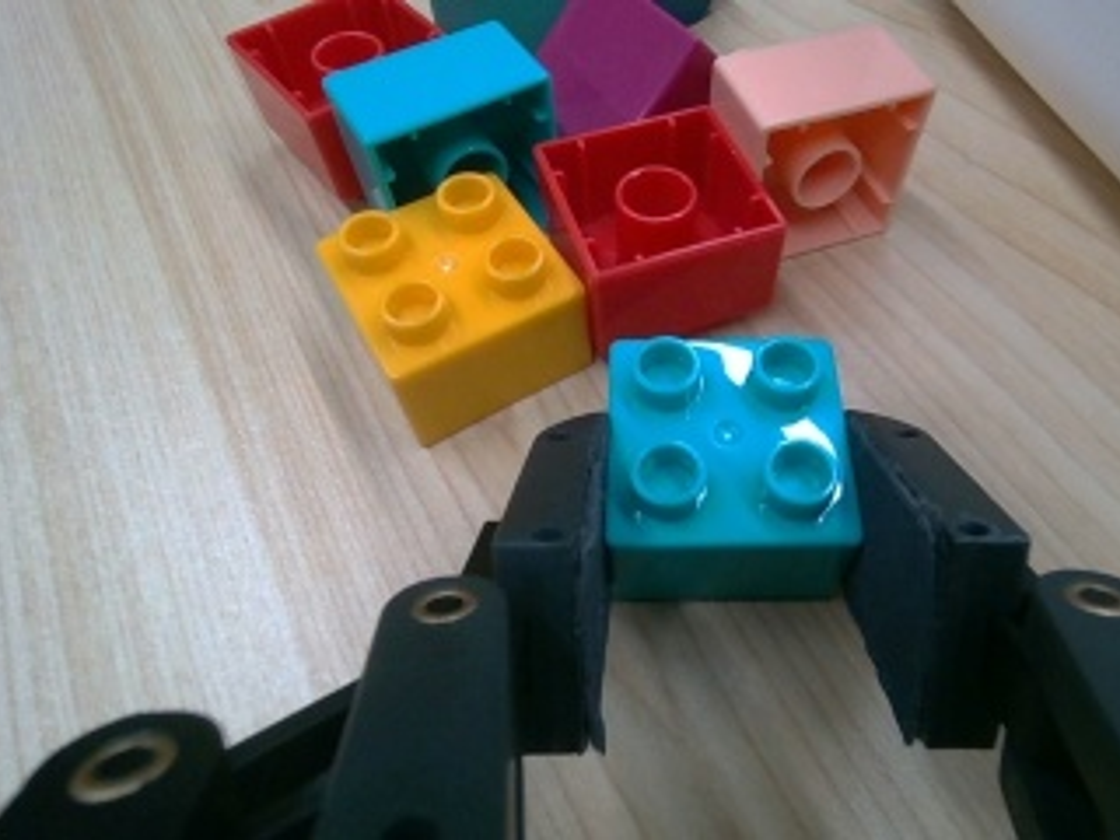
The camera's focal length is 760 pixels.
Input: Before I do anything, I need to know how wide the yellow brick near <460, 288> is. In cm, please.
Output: 3.0
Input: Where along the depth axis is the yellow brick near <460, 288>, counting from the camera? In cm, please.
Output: 11.3
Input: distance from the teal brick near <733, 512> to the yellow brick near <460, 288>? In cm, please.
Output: 5.6
